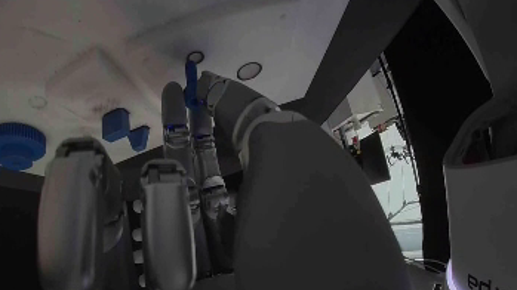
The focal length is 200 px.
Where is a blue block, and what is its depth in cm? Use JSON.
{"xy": [116, 125], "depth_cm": 14.2}
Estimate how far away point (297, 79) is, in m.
0.22
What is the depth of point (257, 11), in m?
0.11
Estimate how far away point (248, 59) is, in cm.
15.1
